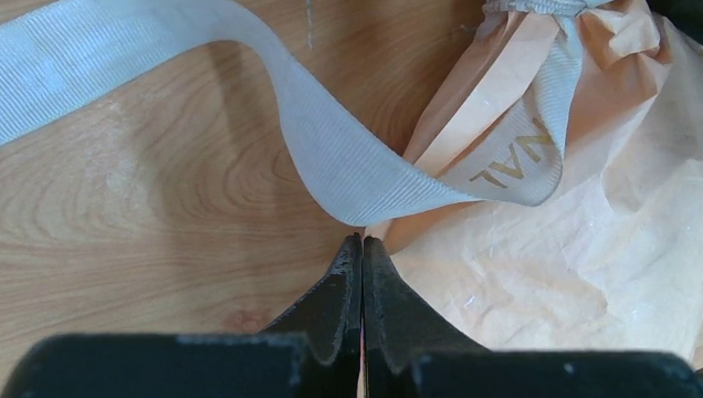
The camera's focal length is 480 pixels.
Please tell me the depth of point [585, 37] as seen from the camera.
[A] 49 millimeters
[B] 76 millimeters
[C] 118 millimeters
[C]
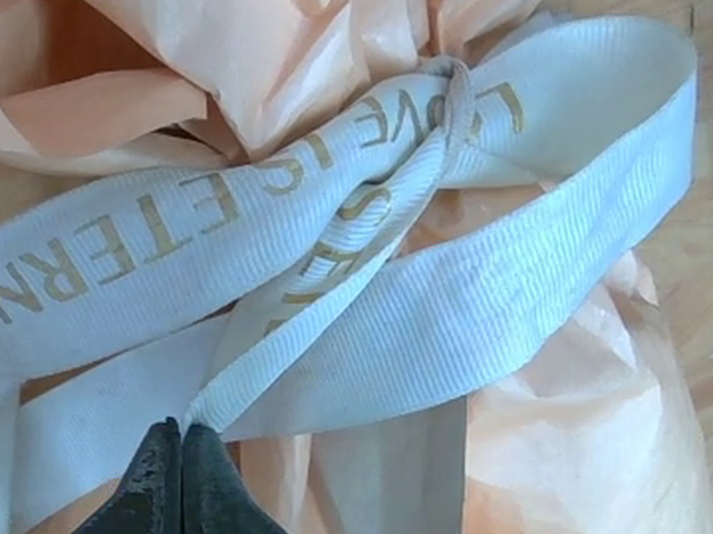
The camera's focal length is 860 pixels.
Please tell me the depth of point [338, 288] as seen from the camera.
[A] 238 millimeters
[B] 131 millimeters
[B]
